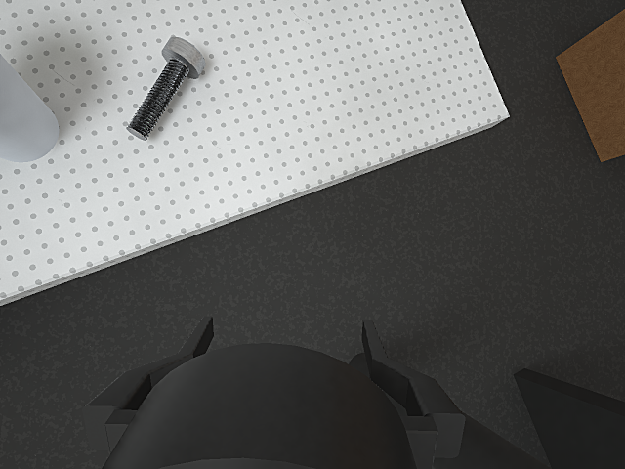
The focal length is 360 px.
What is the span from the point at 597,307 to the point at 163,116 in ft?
4.223

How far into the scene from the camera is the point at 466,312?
39.38 inches

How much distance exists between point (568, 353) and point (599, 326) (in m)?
0.132

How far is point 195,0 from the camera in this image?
0.987ft

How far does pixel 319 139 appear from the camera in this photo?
0.307 meters

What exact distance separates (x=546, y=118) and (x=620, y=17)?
285 mm

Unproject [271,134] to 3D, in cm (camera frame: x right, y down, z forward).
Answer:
(-3.4, -8.3, 30.0)

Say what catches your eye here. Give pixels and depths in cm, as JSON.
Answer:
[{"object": "bolt", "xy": [167, 84], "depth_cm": 26.8}]

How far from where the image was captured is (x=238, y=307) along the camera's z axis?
0.893m

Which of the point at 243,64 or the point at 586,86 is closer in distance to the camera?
the point at 243,64

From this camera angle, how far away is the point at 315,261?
3.083 feet

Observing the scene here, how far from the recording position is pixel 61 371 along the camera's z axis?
0.809 meters

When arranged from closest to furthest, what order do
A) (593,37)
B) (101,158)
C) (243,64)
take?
(101,158), (243,64), (593,37)

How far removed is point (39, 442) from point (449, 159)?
48.05 inches

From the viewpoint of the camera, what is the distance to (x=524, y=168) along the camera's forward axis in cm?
108.4

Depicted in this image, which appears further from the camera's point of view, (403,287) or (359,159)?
(403,287)

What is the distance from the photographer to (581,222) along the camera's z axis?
110.0cm

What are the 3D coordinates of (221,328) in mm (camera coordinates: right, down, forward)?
(-222, 229, 880)
